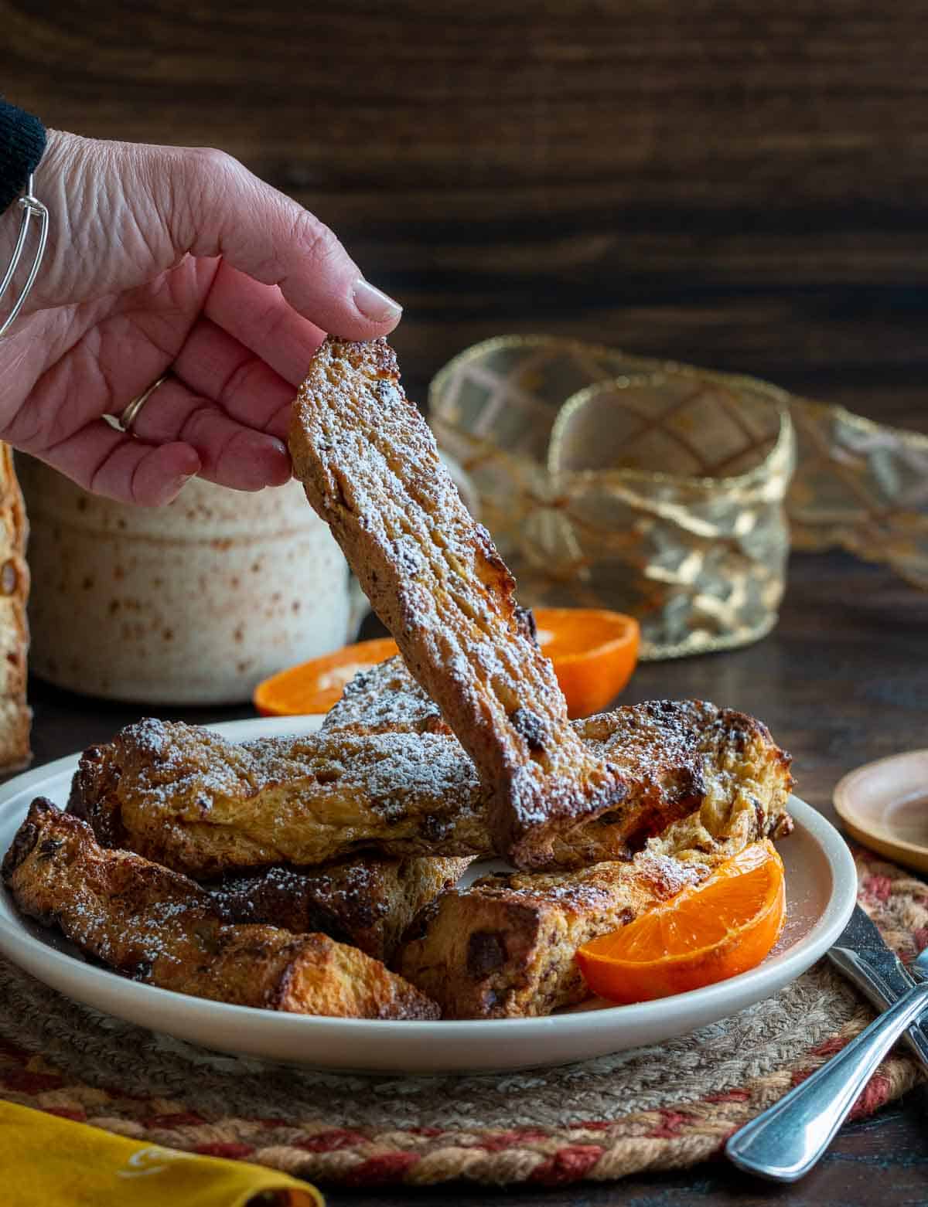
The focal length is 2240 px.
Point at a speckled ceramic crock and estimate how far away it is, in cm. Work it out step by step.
Position in the image: (179, 590)
Endpoints: (34, 583), (350, 597)
Size in pixels = √((350 − 34)² + (597 − 583)²) = 316 px
Real size ≈ 9.6 cm
Depth = focal length × real size ÷ size in pixels = 2240 × 9.6 ÷ 316 = 68.1 cm
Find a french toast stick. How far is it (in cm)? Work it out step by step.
Position in the image: (442, 597)
Endpoints: (319, 351), (562, 844)
Size in pixels = √((562 − 319)² + (844 − 351)²) = 550 px
Real size ≈ 11.8 cm
Depth = focal length × real size ÷ size in pixels = 2240 × 11.8 ÷ 550 = 48.1 cm
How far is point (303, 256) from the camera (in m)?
0.53
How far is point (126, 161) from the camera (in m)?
0.52
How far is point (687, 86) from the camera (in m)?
0.91
